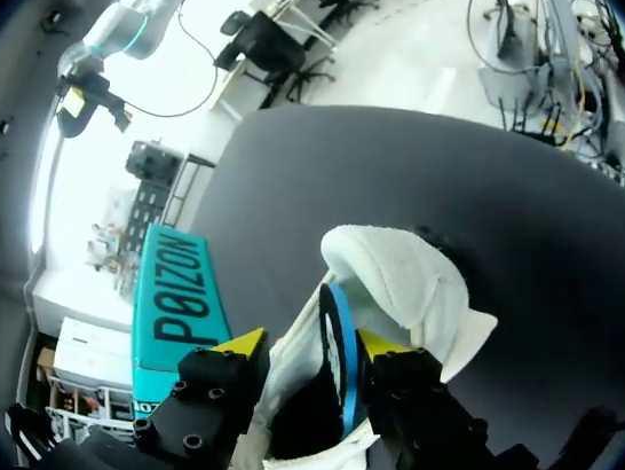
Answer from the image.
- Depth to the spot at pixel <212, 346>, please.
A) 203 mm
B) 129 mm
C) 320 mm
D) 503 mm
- C) 320 mm
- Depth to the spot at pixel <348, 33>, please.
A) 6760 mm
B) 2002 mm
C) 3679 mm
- B) 2002 mm
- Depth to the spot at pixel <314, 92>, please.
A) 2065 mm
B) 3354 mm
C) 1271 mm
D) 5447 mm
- A) 2065 mm
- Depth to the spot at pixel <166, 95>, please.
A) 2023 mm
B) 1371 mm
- A) 2023 mm
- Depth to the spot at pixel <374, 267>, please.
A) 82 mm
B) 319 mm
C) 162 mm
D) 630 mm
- A) 82 mm
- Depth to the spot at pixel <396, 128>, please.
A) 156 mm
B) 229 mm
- B) 229 mm
